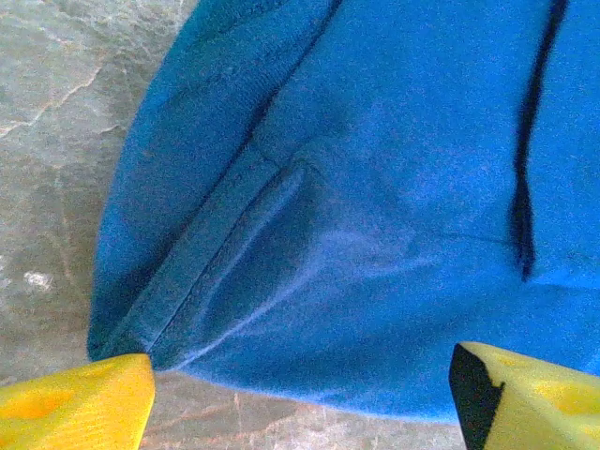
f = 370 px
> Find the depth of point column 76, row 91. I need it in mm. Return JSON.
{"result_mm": 82}
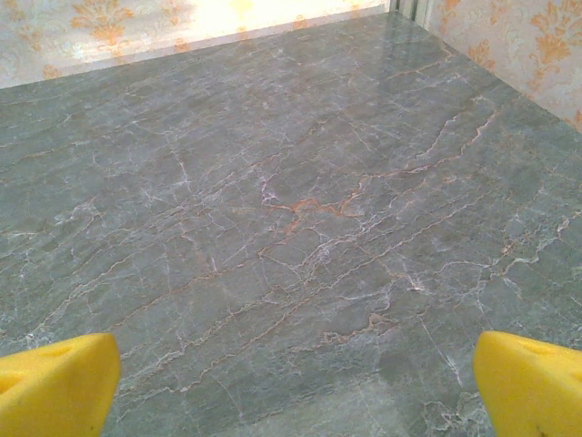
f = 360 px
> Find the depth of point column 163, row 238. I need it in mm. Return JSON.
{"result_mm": 208}
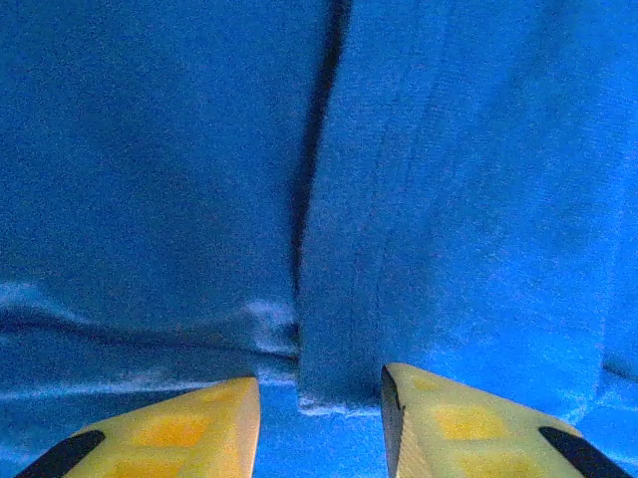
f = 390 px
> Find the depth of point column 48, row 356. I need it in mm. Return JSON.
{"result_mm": 70}
